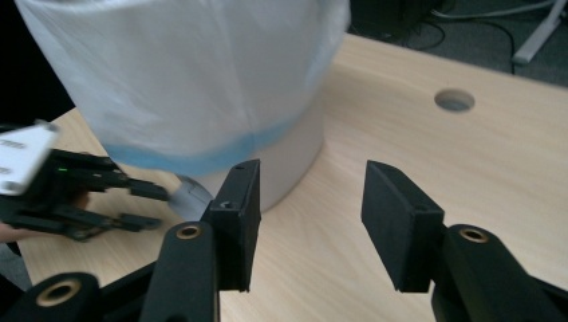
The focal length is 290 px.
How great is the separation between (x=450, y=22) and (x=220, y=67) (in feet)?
6.632

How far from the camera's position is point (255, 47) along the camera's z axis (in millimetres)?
182

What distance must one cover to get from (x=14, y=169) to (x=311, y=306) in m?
0.267

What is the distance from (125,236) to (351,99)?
35.2 centimetres

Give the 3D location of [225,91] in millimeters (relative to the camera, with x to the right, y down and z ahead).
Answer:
(-37, -44, 188)

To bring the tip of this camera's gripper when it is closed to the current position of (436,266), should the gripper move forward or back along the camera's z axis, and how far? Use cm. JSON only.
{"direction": "back", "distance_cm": 4.1}

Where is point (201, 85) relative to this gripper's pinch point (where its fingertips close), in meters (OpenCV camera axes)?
(-0.059, -0.053, 0.067)

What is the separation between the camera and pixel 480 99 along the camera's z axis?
0.385 meters

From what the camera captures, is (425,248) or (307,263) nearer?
(425,248)

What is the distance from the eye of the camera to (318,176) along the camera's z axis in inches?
13.88

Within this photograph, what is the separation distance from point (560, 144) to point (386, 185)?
36.8cm

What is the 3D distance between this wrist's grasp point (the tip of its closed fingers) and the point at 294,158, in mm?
207

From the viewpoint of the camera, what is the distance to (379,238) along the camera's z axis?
0.287 ft

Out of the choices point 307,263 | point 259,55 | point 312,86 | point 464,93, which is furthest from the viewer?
point 464,93

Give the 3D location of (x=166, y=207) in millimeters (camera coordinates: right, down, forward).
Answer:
(-146, 58, 364)

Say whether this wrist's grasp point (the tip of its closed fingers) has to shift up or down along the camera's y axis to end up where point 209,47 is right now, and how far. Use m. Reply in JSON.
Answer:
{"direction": "up", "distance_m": 0.071}

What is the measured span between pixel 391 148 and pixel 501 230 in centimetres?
13.9

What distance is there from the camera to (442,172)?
0.325m

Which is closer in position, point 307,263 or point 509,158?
point 307,263

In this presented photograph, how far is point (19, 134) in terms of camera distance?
0.228m

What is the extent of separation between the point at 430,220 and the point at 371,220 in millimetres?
26

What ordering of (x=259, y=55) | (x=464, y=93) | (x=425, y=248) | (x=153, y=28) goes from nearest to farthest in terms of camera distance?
(x=425, y=248), (x=153, y=28), (x=259, y=55), (x=464, y=93)

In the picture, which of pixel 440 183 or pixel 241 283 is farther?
pixel 440 183

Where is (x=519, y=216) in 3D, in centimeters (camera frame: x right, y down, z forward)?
(22.8, 5.4, 27.9)

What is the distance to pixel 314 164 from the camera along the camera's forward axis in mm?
366

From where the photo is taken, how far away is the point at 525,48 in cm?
141.3

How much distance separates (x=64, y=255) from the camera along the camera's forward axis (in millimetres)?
345
